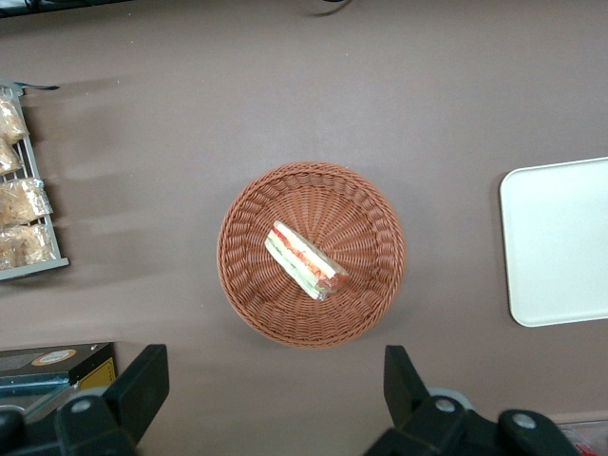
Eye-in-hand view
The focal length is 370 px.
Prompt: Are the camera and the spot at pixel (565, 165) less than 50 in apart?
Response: Yes

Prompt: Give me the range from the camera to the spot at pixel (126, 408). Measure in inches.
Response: ~4.5 in

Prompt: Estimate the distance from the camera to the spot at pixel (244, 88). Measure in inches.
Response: ~24.1 in

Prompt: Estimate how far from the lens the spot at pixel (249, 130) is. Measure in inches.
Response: ~24.3 in

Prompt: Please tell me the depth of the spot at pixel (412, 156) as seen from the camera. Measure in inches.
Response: ~24.0 in

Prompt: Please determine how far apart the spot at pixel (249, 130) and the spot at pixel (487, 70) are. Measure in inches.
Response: ~15.8 in

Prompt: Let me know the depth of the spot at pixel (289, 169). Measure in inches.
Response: ~22.1 in

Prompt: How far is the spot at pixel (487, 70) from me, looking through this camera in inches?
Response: ~23.4 in

